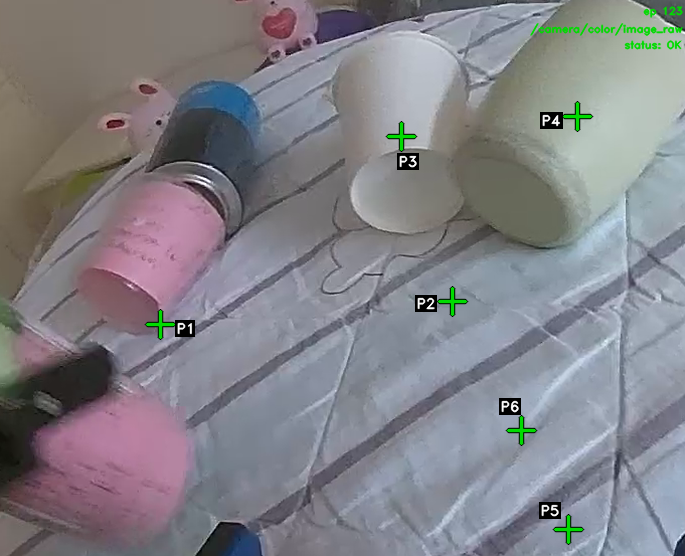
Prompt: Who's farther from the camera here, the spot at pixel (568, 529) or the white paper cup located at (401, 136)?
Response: white paper cup located at (401, 136)

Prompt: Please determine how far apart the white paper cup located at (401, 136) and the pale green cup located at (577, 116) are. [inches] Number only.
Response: 3

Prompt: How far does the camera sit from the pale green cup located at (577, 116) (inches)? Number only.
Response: 9

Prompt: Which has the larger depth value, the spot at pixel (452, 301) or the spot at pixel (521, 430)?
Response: spot at pixel (452, 301)

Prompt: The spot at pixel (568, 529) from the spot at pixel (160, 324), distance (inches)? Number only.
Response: 9

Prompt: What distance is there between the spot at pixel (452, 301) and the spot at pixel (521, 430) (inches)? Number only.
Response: 3

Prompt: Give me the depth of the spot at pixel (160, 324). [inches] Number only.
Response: 13

